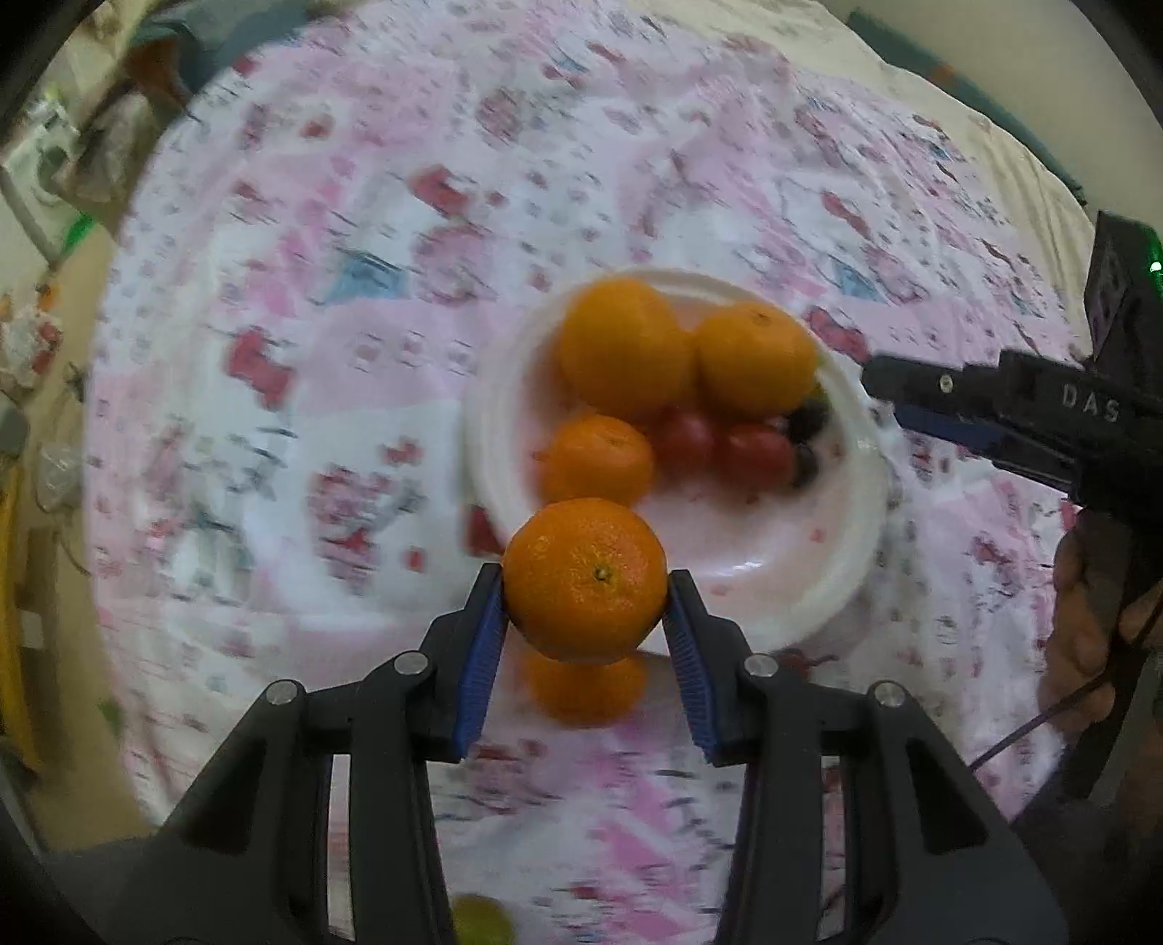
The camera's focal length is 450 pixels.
**Question:** For someone facing the lens head-on, which arm, right or left, would have to reach across their body to touch the white plate at [835, 581]? Format: JSON
**Answer:** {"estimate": "right"}

**Question:** If this photo were printed on thin paper and viewed from the back against a light, which side would the white plate at [835, 581] be on, right or left? Format: JSON
**Answer:** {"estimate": "left"}

